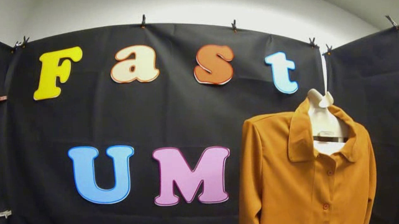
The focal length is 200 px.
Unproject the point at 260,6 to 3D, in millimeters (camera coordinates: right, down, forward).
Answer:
(434, -911, 1249)

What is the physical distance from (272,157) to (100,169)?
30.72 inches

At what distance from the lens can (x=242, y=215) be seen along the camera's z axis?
405 millimetres

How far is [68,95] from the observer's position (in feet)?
2.881

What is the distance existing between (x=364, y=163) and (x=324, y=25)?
1.498 m

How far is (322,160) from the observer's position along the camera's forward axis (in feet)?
1.359

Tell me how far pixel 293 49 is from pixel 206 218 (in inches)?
50.29

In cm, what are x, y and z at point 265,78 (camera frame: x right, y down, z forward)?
(36.4, -22.6, 108.8)

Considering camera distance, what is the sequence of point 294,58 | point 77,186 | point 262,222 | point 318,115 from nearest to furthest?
point 262,222, point 318,115, point 77,186, point 294,58

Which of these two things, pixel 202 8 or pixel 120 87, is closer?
pixel 120 87

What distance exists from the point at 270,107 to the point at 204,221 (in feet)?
2.507

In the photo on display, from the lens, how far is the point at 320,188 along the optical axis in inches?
15.61

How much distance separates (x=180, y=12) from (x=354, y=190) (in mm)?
1297

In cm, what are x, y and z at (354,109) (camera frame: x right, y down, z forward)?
(90.6, -7.4, 94.9)

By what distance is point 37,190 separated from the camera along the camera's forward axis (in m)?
0.741

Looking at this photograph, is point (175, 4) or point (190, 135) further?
point (175, 4)

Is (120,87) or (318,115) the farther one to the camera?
(120,87)

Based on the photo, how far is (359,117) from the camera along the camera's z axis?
35.59 inches

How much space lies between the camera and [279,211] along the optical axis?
382 millimetres

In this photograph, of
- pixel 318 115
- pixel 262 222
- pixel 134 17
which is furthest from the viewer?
pixel 134 17

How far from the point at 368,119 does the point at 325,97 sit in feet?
2.197

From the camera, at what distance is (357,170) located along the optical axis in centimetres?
41.7

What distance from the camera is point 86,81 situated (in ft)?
2.979
